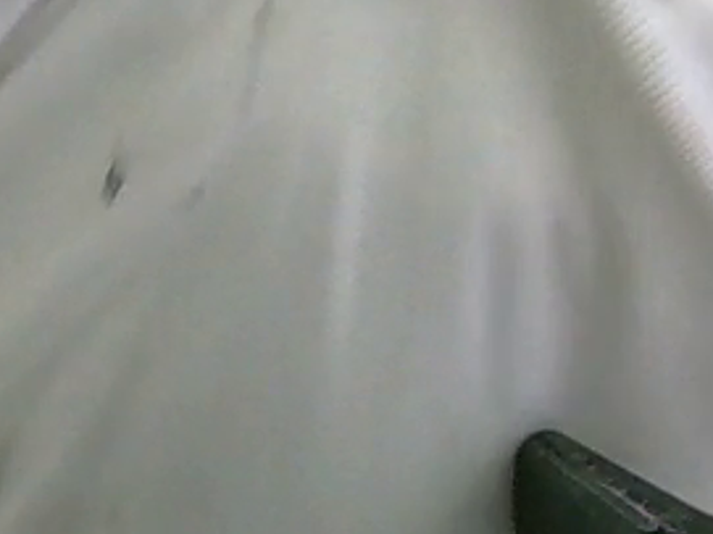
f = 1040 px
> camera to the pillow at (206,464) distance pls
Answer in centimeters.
13.4 cm.
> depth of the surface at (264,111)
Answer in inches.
The camera is 4.9 in from the surface at (264,111).
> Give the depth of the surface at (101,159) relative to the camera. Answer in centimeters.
Estimated at 12.5 cm.
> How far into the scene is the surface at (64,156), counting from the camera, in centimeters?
12.6 cm, roughly.
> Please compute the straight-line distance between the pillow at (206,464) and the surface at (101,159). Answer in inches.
Looks like 1.6 in.
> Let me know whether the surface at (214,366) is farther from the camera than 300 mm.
Nope
